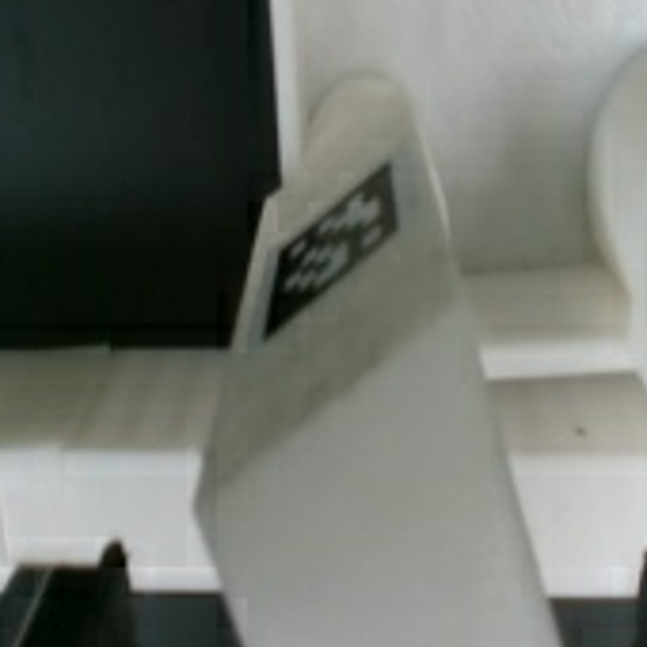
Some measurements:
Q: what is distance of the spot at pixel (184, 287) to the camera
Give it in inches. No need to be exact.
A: About 6 inches from the camera.
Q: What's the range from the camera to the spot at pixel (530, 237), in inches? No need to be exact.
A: Estimated at 6 inches.
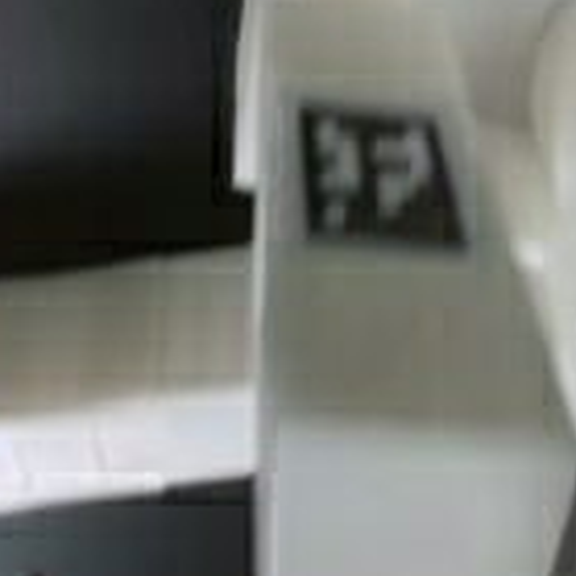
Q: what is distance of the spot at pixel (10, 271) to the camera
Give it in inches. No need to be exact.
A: About 7 inches from the camera.
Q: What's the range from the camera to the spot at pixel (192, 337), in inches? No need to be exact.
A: Estimated at 7 inches.
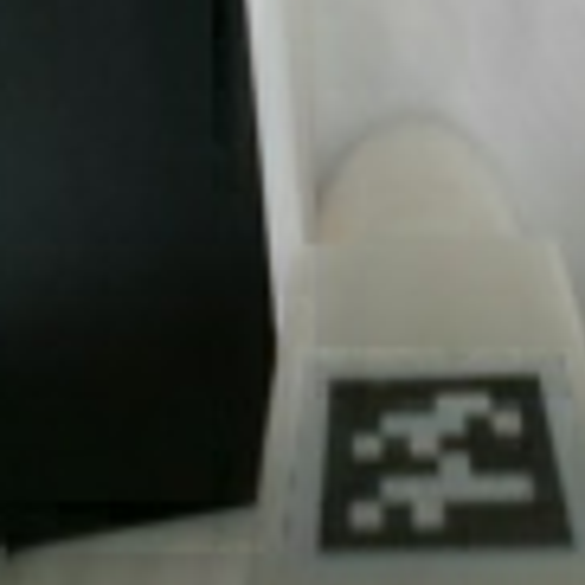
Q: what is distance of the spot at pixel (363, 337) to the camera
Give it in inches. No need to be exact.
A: About 4 inches from the camera.
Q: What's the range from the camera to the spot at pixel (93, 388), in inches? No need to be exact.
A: Estimated at 6 inches.
